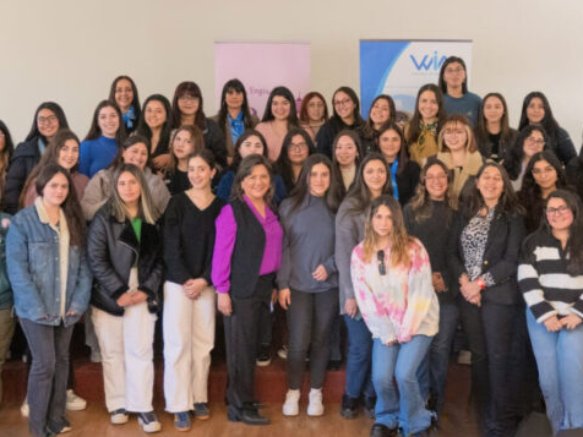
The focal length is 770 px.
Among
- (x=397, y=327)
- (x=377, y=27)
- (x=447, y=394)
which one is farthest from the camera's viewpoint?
(x=377, y=27)

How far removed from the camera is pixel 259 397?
462cm

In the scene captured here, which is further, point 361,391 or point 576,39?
point 576,39

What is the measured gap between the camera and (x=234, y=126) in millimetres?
5568

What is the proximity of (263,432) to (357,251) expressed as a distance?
1.12m

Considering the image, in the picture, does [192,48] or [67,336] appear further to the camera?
[192,48]

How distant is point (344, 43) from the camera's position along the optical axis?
7.18 m

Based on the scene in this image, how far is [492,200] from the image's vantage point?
398cm

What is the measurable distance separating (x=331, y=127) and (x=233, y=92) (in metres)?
0.78

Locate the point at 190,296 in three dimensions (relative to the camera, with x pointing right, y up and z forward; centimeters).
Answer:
(-54, -42, 419)

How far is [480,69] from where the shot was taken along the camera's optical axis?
23.6 feet

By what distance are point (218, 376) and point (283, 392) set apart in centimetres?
40

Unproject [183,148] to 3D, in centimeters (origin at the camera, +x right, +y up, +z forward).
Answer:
(-64, 42, 464)

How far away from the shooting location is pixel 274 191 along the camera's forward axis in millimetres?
4582

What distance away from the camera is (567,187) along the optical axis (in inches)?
164

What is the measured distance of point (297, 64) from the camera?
22.3ft

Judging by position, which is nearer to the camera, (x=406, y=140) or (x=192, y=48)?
(x=406, y=140)

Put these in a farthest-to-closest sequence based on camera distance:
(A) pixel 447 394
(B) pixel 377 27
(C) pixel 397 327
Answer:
(B) pixel 377 27 > (A) pixel 447 394 > (C) pixel 397 327

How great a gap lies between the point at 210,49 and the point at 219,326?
330 centimetres

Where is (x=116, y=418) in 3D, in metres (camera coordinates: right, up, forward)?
(-0.96, -1.10, 4.32)

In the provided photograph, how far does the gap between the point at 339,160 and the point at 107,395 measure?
1850 millimetres

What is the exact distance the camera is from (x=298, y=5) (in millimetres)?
7171

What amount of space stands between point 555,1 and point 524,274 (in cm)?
422
